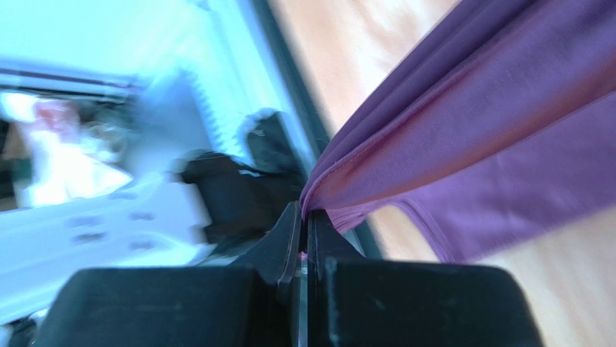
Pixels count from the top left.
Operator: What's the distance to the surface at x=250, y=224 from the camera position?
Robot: Around 0.243 m.
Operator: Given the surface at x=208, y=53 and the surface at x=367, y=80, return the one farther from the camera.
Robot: The surface at x=208, y=53, it's more distant.
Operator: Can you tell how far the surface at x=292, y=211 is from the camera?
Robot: I'd estimate 0.128 m.
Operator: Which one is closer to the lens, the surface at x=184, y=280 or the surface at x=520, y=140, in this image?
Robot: Looks like the surface at x=184, y=280.
